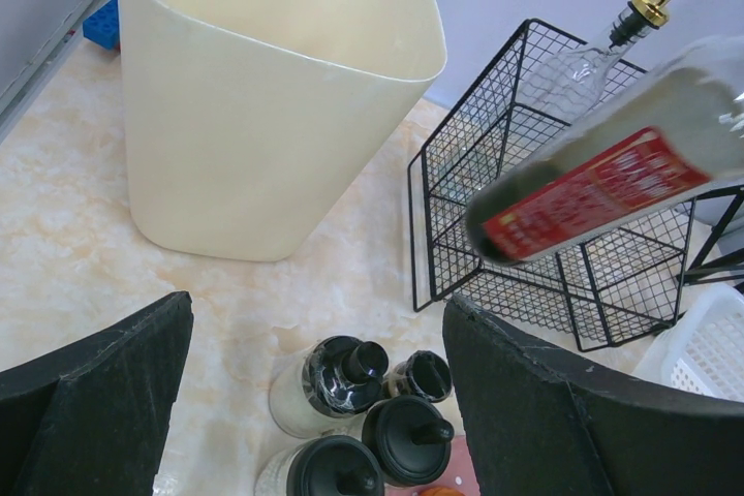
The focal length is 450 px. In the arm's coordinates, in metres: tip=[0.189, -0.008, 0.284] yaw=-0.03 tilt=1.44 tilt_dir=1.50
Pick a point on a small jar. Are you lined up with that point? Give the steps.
Small jar: pixel (326, 390)
Going straight down, the gripper lands at: (198, 437)
Error right in the picture ≈ 0.071 m
Error up in the picture ≈ 0.019 m
Picture right, in the arm's axes = (cos(yaw), sin(yaw)) = (cos(-0.03), sin(-0.03)) = (1.000, -0.030)
Picture up, in the arm's axes = (-sin(yaw), cos(yaw)) = (0.030, 1.000)
Move = error right × picture right + error up × picture up = 0.071 × (1.000, -0.030) + 0.019 × (0.030, 1.000) = (0.072, 0.017) m
New position = tip + move = (0.189, -0.008) + (0.072, 0.017) = (0.261, 0.009) m
Length of the move = √(0.072² + 0.017²) = 0.074 m
Lined up (within 0.02 m)? 0.074 ≥ 0.02, so no
